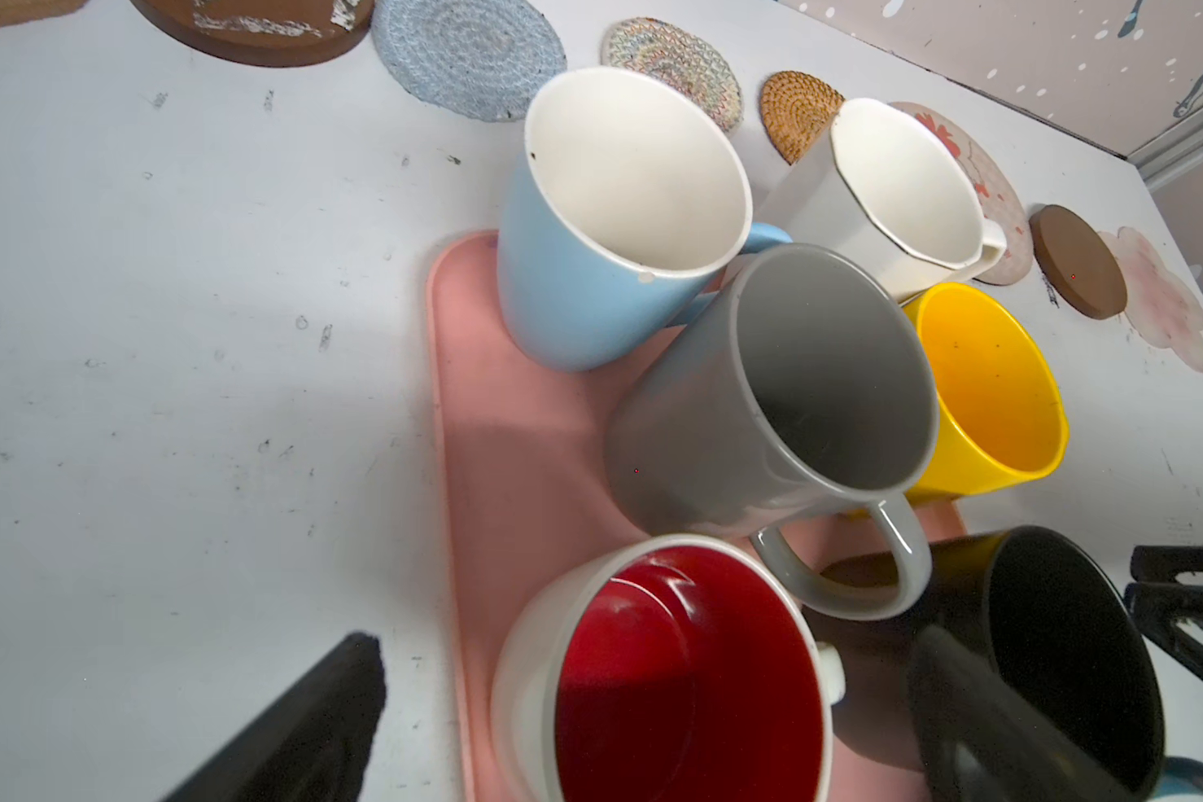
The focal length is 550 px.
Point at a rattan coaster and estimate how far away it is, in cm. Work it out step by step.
Pixel: (648, 46)
Edge pixels: (611, 28), (742, 101)
Apparent span = sqrt((742 - 611)^2 + (101 - 28)^2) = 150 px
Real span: about 10.3 cm
Distance = focal length * real span / apparent span = 550 * 10.3 / 150 = 37.8 cm
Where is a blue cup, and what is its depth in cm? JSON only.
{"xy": [621, 181], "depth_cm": 23.7}
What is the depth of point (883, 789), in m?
0.24
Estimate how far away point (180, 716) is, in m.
0.17
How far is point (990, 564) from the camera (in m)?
0.19
